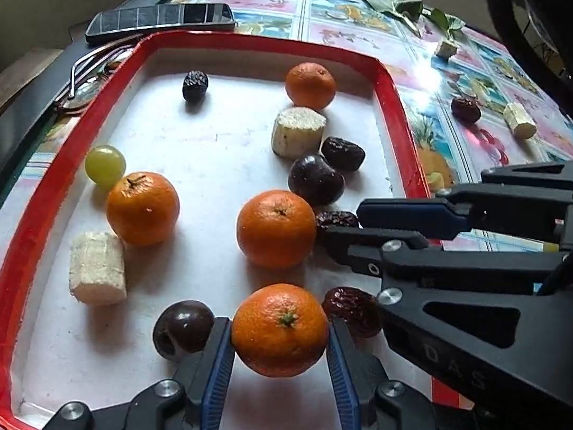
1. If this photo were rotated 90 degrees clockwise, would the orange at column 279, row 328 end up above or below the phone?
below
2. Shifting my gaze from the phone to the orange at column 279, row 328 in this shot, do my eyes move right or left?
right
